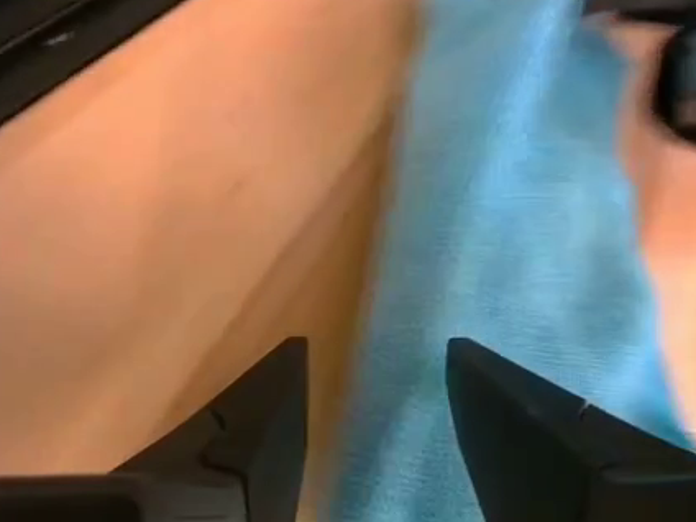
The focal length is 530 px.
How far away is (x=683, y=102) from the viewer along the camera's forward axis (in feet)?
0.727

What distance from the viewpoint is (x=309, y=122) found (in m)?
0.151

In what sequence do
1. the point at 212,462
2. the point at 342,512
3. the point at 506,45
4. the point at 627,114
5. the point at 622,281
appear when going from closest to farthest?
the point at 212,462 → the point at 342,512 → the point at 506,45 → the point at 622,281 → the point at 627,114

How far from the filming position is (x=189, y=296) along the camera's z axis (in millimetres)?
118

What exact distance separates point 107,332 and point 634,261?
6.82 inches

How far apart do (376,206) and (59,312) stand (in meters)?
0.087

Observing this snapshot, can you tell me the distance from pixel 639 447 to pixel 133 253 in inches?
3.88

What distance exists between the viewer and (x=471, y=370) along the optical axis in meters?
0.091

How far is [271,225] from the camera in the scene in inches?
5.31

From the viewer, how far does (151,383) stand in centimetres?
10.8

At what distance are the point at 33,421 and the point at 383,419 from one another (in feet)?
0.237

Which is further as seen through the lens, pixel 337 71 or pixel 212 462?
pixel 337 71

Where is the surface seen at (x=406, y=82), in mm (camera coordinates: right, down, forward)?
(19, -59, 179)

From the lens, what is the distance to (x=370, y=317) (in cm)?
13.7

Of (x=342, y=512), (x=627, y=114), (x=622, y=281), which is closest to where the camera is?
(x=342, y=512)

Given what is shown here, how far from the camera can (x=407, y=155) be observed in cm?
15.7

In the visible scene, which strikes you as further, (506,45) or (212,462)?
(506,45)

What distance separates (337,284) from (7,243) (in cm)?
7.4

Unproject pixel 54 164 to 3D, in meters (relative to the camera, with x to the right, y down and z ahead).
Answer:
(-0.062, -0.020, 0.111)

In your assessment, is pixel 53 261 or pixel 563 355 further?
pixel 563 355

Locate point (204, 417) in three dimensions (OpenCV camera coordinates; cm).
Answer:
(-1.9, 2.1, 7.1)

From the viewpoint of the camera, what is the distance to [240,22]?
14.9 cm

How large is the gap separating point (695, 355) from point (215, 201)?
208mm
